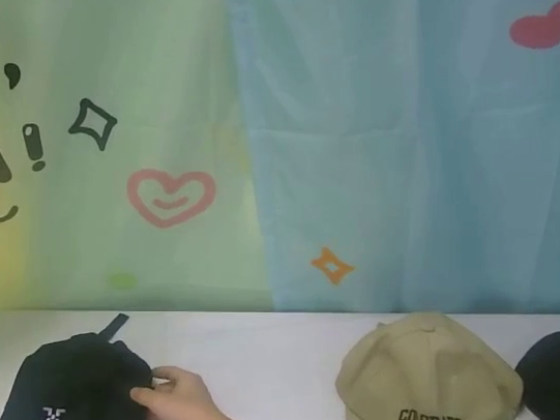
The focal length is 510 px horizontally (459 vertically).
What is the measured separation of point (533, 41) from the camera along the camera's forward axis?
0.56 m

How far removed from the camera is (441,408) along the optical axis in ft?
1.86

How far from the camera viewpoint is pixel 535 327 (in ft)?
2.42

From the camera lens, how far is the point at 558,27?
55.1 cm

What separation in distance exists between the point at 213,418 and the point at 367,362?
0.681 ft

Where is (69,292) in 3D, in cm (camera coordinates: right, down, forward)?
(-33.7, 14.7, 78.3)

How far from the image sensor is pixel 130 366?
0.63 meters

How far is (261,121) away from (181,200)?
0.17m

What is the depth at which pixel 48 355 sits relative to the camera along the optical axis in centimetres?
60.6

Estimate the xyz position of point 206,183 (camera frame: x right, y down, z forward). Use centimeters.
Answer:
(-10.1, -4.0, 68.8)

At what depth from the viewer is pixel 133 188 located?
673 mm

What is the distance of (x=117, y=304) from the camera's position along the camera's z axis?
80.4 centimetres

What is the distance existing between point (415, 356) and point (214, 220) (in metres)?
0.32

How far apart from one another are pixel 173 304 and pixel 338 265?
0.27 m

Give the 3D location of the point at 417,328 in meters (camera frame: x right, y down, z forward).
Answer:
(0.153, 0.149, 0.600)

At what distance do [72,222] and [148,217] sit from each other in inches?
4.55

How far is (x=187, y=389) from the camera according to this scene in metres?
0.56
